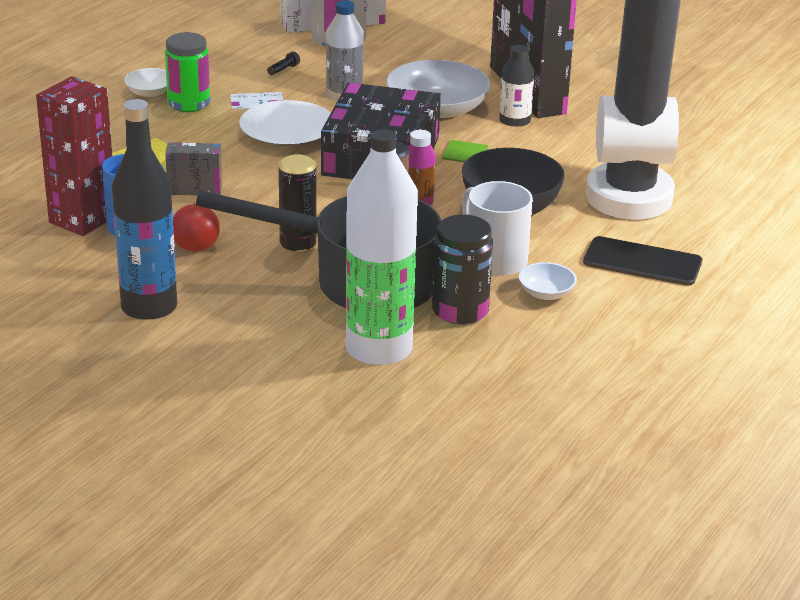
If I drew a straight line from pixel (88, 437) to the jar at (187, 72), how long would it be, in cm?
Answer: 87
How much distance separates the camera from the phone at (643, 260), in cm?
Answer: 246
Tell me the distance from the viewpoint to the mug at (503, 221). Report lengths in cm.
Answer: 238
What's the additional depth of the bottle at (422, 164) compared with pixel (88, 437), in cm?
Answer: 45
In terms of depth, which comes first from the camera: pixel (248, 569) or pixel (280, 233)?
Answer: pixel (248, 569)
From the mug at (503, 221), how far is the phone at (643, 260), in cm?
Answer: 22
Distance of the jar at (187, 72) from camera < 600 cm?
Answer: Yes.
